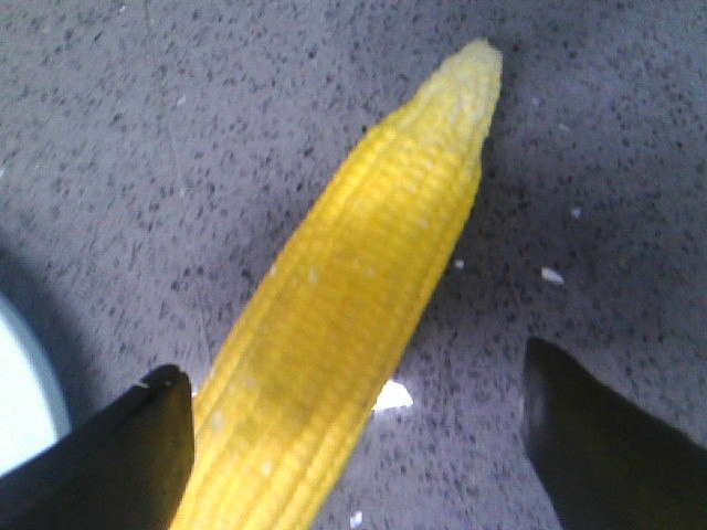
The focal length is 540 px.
What is the distance between the camera and the cob at 348,297 in cm? Round it. Leave out the unit.
Answer: 15
